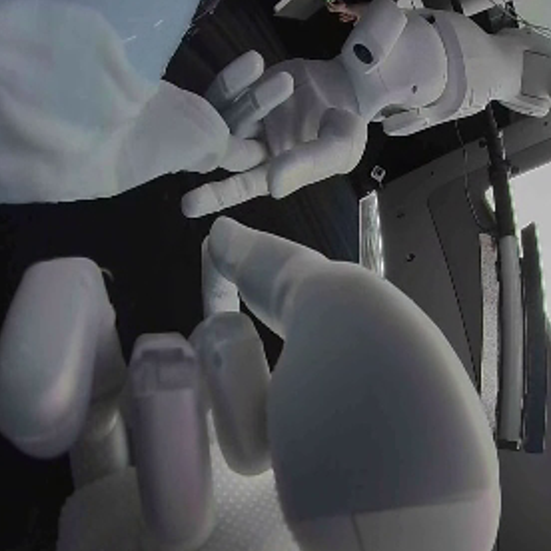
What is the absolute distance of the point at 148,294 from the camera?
2.079 ft

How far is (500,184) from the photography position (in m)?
0.479

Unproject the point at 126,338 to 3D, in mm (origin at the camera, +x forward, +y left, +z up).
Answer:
(555, 344, -110)

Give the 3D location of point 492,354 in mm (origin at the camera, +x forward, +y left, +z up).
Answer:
(409, -422, -113)

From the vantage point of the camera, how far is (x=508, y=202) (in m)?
0.460

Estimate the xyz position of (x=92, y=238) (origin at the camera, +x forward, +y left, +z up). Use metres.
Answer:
(0.539, 0.422, 0.077)

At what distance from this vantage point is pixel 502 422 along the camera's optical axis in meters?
0.360

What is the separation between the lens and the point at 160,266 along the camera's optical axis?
684 millimetres

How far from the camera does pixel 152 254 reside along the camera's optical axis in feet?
2.199

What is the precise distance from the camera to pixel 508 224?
45.1 cm

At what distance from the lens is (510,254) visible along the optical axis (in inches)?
17.08

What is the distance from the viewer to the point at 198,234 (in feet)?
2.710
